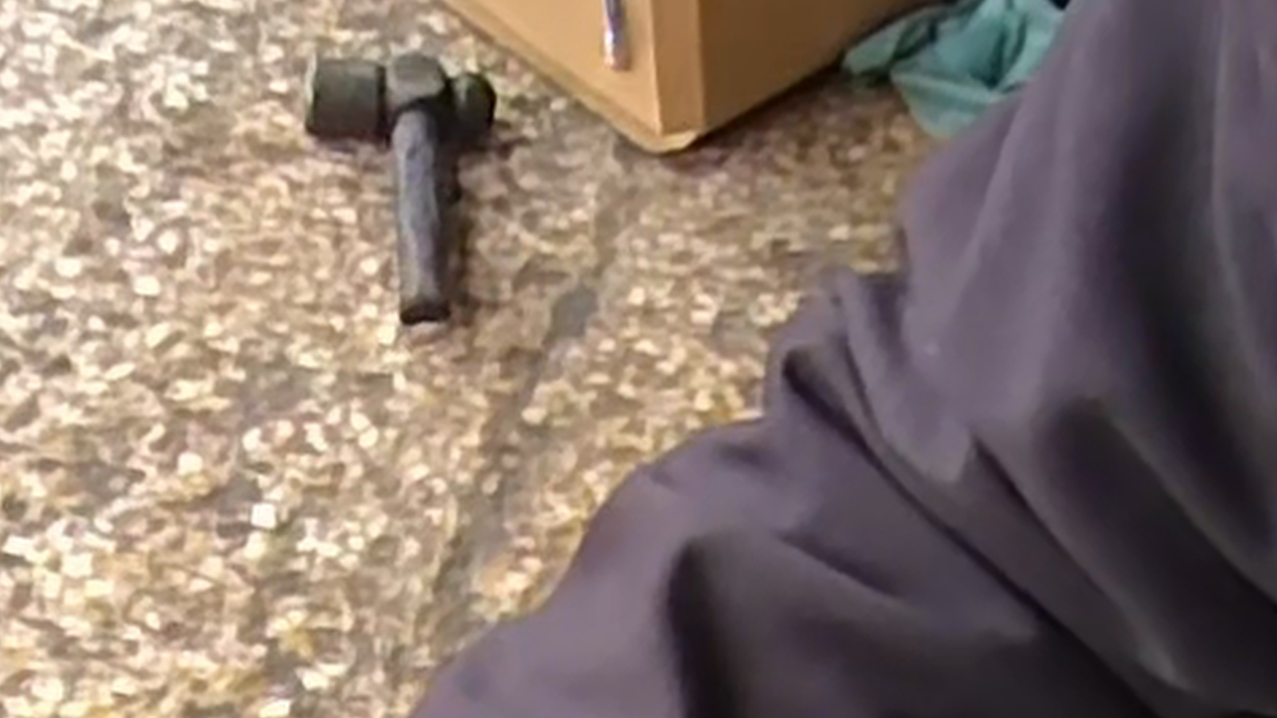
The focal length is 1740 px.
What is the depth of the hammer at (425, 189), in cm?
101.5
